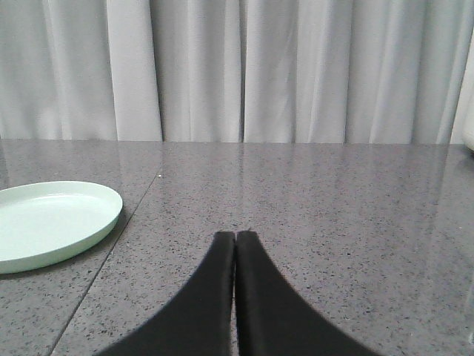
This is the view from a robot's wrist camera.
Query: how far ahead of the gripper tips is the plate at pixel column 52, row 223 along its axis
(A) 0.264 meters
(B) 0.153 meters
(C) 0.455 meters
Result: A
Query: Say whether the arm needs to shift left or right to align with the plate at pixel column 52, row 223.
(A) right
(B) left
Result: B
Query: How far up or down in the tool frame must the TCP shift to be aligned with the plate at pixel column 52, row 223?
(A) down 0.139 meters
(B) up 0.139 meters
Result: A
